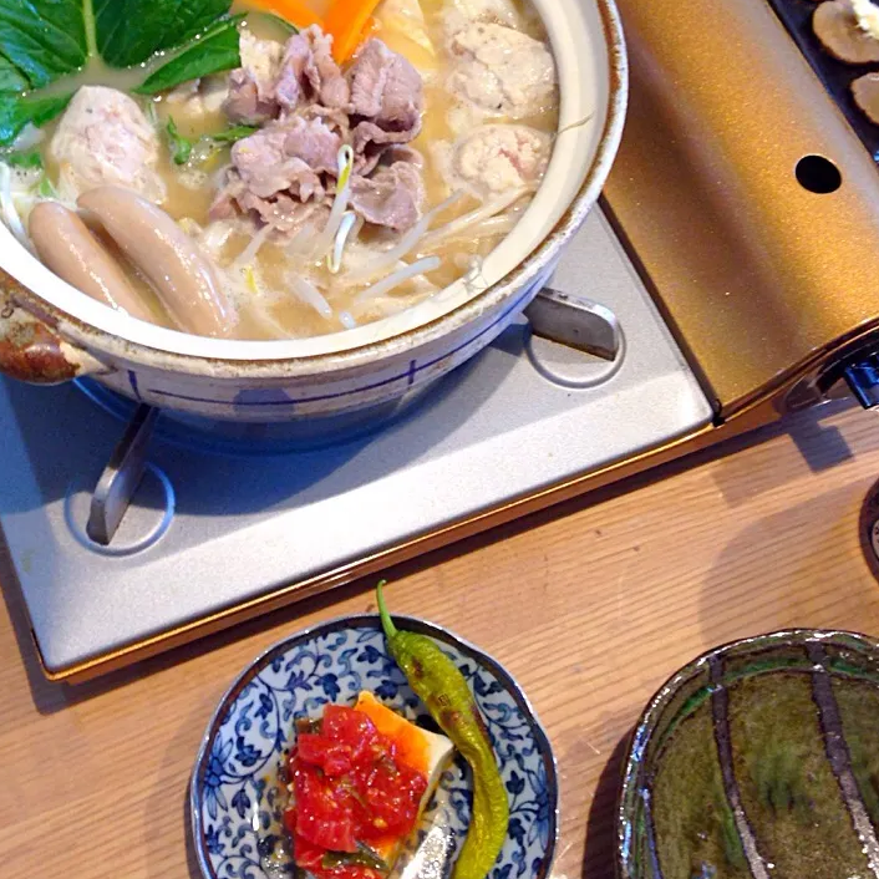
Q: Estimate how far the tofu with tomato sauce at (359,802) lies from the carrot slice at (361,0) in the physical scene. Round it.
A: Approx. 28 cm.
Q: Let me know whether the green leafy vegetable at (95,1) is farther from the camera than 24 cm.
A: Yes.
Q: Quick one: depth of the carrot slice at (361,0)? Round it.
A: Approx. 57 cm.
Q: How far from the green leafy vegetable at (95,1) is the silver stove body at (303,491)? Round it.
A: Approx. 19 cm.
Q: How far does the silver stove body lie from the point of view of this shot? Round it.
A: Approx. 56 cm.
